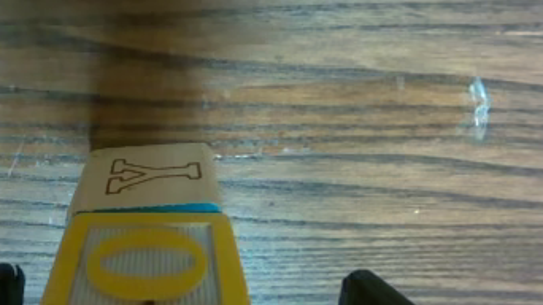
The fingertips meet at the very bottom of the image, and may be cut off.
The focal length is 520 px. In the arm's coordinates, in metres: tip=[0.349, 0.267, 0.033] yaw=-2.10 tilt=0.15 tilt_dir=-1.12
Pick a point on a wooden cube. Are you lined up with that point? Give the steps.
Wooden cube: pixel (146, 274)
Where the gripper would land: (184, 197)
Error right in the picture ≈ -0.008 m
Error up in the picture ≈ 0.014 m (measured in the arm's xy plane; from this camera angle, the point appears below the landing spot)
Picture right, in the arm's axes = (cos(yaw), sin(yaw)) = (cos(-2.10), sin(-2.10)) = (-0.505, -0.863)
Picture up, in the arm's axes = (-sin(yaw), cos(yaw)) = (0.863, -0.505)
Move = error right · picture right + error up · picture up = -0.008 · (-0.505, -0.863) + 0.014 · (0.863, -0.505) = (0.016, 0.000) m
Target = tip + move = (0.349, 0.267) + (0.016, 0.000) = (0.365, 0.267) m
Distance to move = √(0.016² + 0.000²) = 0.016 m
Lined up (within 0.02 m)? 0.016 < 0.02, so yes
